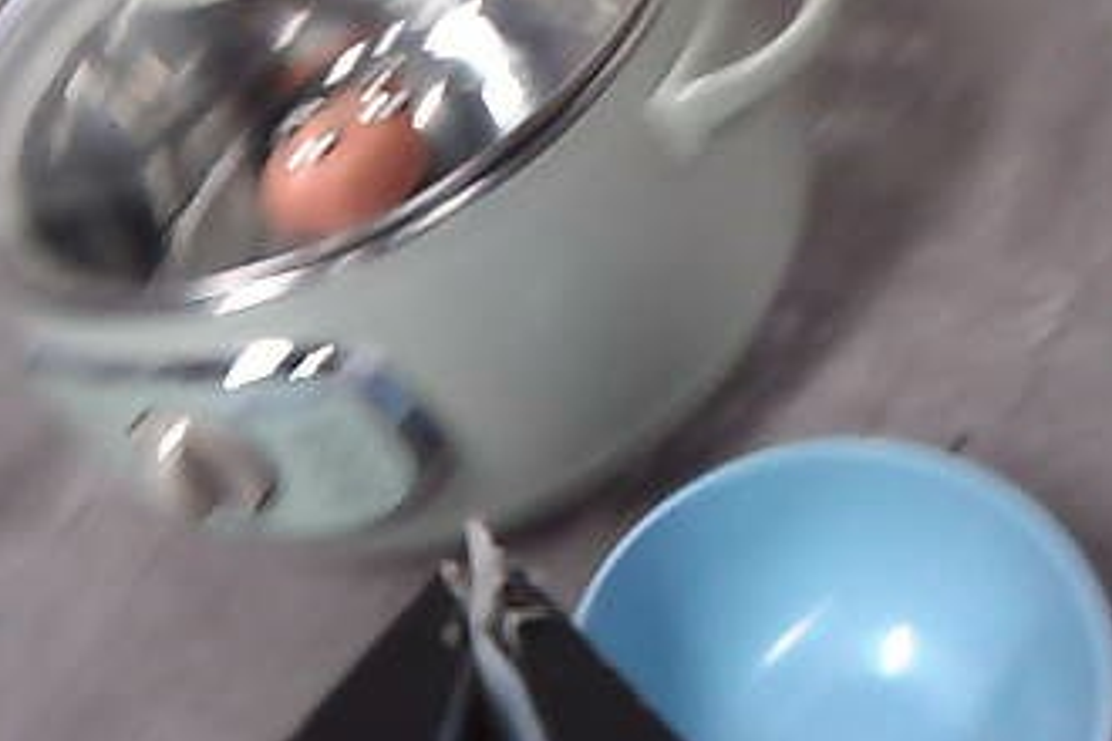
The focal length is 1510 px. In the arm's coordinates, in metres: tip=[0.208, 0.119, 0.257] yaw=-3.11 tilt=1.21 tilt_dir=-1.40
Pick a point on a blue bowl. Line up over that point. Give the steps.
Blue bowl: at (864, 621)
Going straight down, the gripper lands: below the image
Error right in the image ≈ 0.024 m
Error up in the image ≈ 0.144 m
Image right, in the arm's axes = (cos(yaw), sin(yaw)) = (cos(-3.11), sin(-3.11)) = (-1.000, -0.032)
Image up, in the arm's axes = (-sin(yaw), cos(yaw)) = (0.032, -1.000)
Move = error right × image right + error up × image up = 0.024 × (-1.000, -0.032) + 0.144 × (0.032, -1.000) = (-0.019, -0.145) m
Goal = tip + move = (0.208, 0.119) + (-0.019, -0.145) = (0.189, -0.026) m
Distance to move = √((-0.019)² + (-0.145)²) = 0.146 m
Already lined up (within 0.02 m)? 0.146 ≥ 0.02, so no
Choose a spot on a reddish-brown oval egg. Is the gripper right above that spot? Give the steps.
Reddish-brown oval egg: at (345, 166)
Going straight down, the gripper lands: below the image
Error right in the image ≈ -0.099 m
Error up in the image ≈ 0.293 m
Image right, in the arm's axes = (cos(yaw), sin(yaw)) = (cos(-3.11), sin(-3.11)) = (-1.000, -0.032)
Image up, in the arm's axes = (-sin(yaw), cos(yaw)) = (0.032, -1.000)
Move = error right × image right + error up × image up = -0.099 × (-1.000, -0.032) + 0.293 × (0.032, -1.000) = (0.108, -0.290) m
Goal = tip + move = (0.208, 0.119) + (0.108, -0.290) = (0.316, -0.171) m
Distance to move = √(0.108² + (-0.290)²) = 0.309 m
Lined up (within 0.02 m)? 0.309 ≥ 0.02, so no
